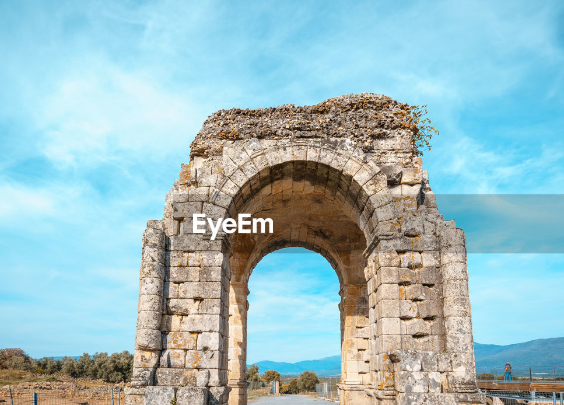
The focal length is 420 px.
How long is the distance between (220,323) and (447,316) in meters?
3.69

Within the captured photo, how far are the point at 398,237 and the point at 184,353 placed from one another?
4.06 meters

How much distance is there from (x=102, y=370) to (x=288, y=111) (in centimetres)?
1900

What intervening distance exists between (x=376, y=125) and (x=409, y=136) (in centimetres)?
66

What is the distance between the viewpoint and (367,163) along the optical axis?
7.72 m

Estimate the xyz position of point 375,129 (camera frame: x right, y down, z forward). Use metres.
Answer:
(1.78, -1.39, 8.12)

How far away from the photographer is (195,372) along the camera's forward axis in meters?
6.63

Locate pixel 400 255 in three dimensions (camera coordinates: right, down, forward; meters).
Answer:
(2.02, 0.91, 7.16)

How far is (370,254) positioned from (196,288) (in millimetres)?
3219

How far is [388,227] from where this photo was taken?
7.29m

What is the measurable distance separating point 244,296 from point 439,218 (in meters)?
6.32

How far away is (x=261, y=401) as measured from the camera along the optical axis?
2044 cm

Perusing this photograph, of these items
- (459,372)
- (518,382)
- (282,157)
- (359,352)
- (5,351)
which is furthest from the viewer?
(5,351)

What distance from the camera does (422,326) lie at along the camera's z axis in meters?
6.77

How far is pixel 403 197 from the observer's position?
7490 mm

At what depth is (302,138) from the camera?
26.4 ft

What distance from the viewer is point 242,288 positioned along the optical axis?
1175 cm

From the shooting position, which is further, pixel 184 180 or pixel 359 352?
pixel 359 352

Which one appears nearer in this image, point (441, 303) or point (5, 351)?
point (441, 303)

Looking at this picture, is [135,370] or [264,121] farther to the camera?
[264,121]

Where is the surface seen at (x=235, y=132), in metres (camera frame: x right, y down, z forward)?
(-0.89, -1.34, 8.20)

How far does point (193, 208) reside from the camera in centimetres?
751

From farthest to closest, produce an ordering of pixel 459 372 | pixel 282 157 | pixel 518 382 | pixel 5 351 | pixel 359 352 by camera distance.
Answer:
1. pixel 5 351
2. pixel 518 382
3. pixel 359 352
4. pixel 282 157
5. pixel 459 372
